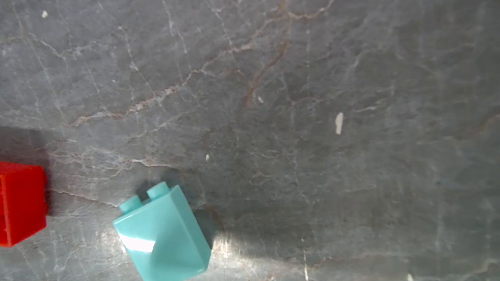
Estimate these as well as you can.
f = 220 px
Q: teleop here, will the loose cyan brick fit between the pads at 0.06m open? Yes or no?
A: yes
Q: Depth to the loose cyan brick, please. I need it in meters. No need to be exact.
A: Its depth is about 0.10m.
